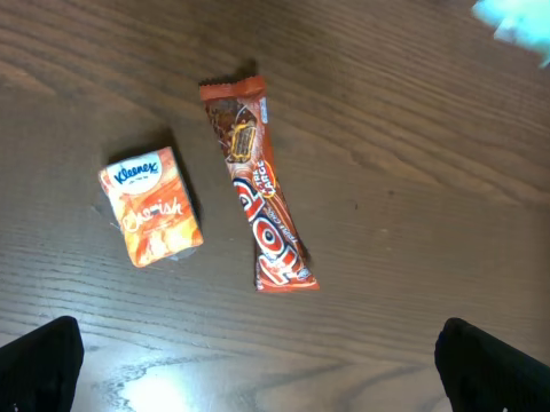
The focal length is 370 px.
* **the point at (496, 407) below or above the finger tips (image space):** below
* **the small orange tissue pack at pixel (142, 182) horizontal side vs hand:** left
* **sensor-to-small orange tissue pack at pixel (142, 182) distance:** 0.26m
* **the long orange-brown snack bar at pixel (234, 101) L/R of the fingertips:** left
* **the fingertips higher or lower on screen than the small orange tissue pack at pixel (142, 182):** lower
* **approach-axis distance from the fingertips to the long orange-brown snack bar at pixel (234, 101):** 0.21m
